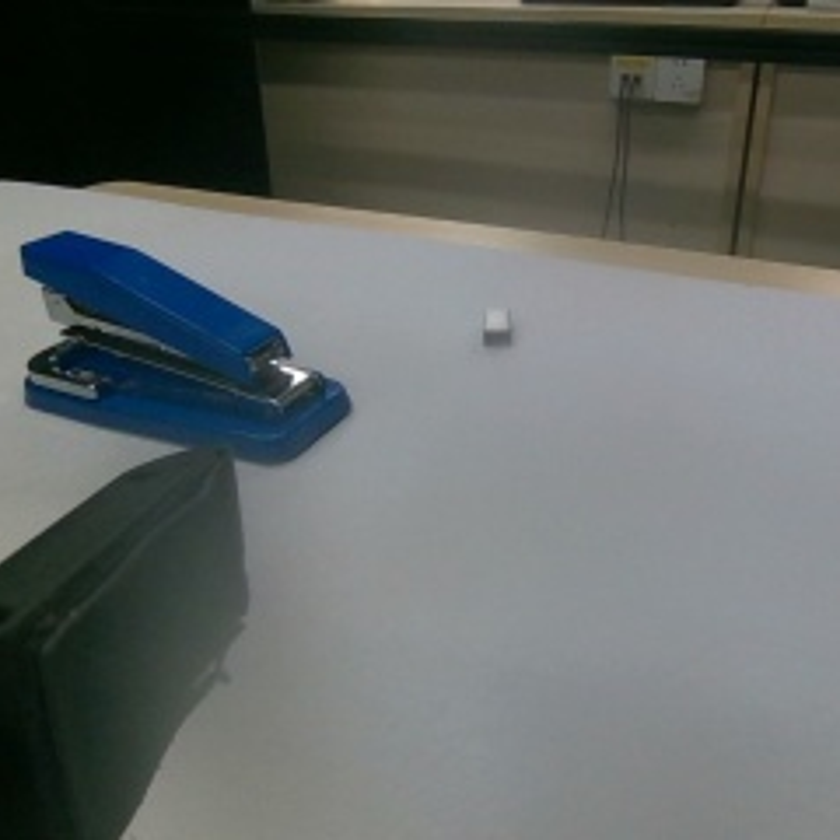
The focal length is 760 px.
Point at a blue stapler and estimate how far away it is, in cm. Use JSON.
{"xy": [166, 365], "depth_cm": 28.9}
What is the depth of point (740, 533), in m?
0.24
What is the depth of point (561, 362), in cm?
33.9
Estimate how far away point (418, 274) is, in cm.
43.0
